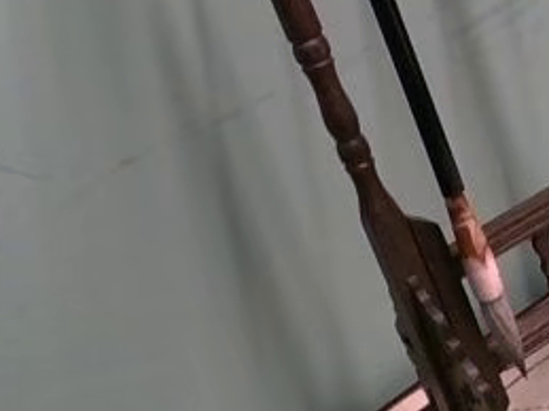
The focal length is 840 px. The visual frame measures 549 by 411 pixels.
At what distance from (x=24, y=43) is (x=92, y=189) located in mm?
68

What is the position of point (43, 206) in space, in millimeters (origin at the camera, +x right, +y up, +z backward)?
(-97, 0, -360)

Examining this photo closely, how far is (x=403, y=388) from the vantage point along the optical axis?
1.390 ft

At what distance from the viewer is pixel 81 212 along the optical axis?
365 millimetres

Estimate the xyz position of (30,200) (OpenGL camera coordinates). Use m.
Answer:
(-0.102, 0.003, -0.358)

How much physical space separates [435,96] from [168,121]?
0.437 ft

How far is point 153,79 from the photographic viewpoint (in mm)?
365

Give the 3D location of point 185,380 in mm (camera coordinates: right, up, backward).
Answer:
(-40, -78, -393)

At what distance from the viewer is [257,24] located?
37.4cm

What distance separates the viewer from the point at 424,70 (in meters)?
0.40

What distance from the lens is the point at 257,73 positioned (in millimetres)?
378

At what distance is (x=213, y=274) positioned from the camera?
388mm

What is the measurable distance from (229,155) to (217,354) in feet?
0.30

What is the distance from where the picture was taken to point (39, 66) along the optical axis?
1.146 ft

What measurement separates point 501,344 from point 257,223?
0.426 ft

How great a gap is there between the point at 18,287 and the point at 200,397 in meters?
0.10

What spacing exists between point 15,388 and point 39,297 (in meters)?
0.04

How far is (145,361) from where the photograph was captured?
15.18 inches
